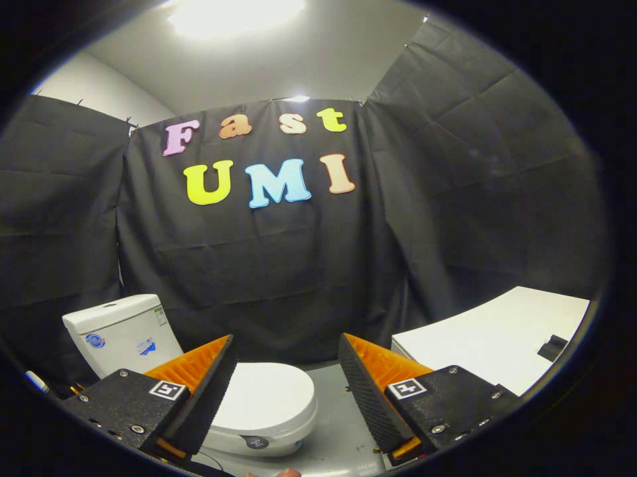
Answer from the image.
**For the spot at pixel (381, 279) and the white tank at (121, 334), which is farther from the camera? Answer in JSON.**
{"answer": "spot at pixel (381, 279)"}

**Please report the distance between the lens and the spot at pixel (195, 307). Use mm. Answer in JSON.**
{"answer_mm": 1002}

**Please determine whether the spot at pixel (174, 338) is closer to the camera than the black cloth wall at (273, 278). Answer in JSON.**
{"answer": true}

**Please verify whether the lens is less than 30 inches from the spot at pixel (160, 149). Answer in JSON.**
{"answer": false}

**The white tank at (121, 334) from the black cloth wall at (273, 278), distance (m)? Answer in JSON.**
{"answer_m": 0.825}

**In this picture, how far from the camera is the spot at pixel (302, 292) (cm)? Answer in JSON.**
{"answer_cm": 110.6}

